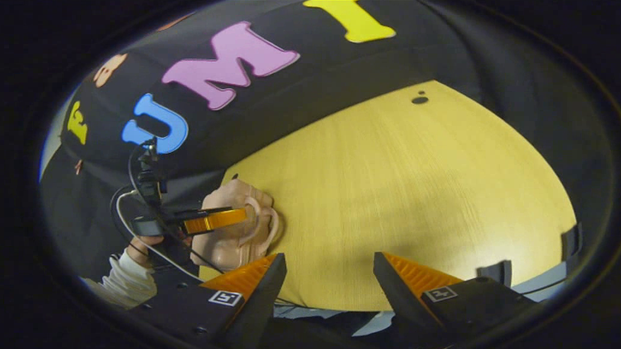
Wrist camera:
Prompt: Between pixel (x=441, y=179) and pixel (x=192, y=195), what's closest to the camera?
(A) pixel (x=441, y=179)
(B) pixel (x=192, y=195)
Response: A

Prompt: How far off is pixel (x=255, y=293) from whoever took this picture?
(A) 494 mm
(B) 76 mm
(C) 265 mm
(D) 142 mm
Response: B

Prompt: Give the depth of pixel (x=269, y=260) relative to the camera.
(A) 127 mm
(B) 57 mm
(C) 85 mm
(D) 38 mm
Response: A

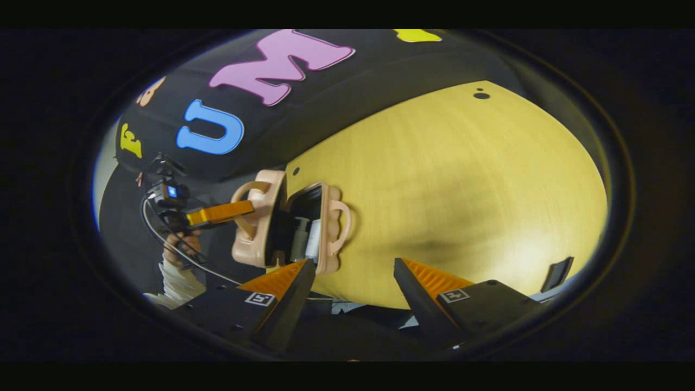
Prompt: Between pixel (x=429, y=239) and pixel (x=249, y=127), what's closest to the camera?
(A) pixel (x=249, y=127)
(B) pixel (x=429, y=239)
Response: B

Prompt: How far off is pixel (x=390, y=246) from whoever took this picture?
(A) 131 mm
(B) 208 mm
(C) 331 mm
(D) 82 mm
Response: C

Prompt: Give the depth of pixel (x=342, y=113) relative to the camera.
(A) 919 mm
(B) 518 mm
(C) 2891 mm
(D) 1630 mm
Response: B

